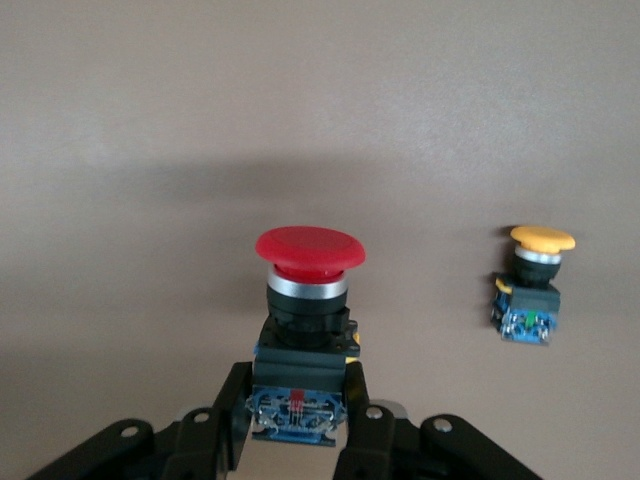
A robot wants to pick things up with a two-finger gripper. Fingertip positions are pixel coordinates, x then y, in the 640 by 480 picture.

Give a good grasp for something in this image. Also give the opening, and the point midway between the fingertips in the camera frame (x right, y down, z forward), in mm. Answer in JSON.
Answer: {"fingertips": [[479, 276], [563, 284]], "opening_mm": 59, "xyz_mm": [142, 28, 276]}

